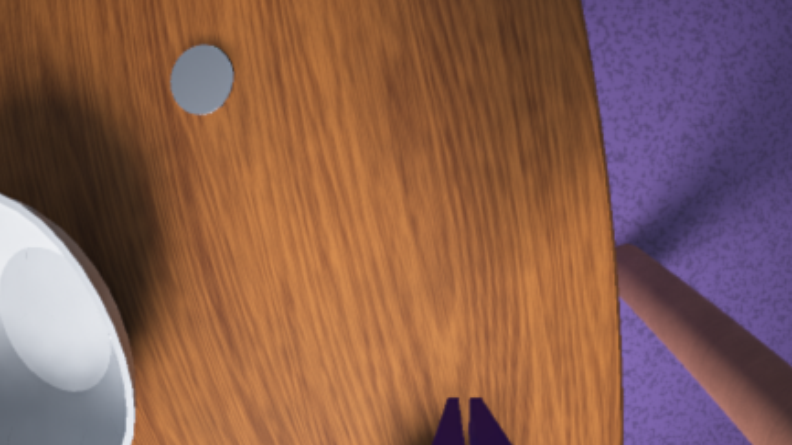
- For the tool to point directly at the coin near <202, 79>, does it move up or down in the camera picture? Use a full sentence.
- For the jaws to point directly at the coin near <202, 79>, the camera frame direction is up.
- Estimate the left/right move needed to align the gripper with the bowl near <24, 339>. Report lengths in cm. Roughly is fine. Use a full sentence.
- For the fingers to line up with the bowl near <24, 339>, the hand should shift 18 cm left.
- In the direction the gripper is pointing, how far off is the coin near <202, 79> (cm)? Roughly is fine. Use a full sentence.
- Depth-wise, along the approach, the coin near <202, 79> lies in front of the fingers by 4 cm.
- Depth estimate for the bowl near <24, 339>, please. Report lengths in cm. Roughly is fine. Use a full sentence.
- The camera is separated from the bowl near <24, 339> by 17 cm.
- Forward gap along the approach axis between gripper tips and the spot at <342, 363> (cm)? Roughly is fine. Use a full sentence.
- Projected onto the approach axis, the distance from the fingertips to the spot at <342, 363> comes to 4 cm.
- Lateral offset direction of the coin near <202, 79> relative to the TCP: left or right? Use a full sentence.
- The coin near <202, 79> is positioned to the gripper's left.
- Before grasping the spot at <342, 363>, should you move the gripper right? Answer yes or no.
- no
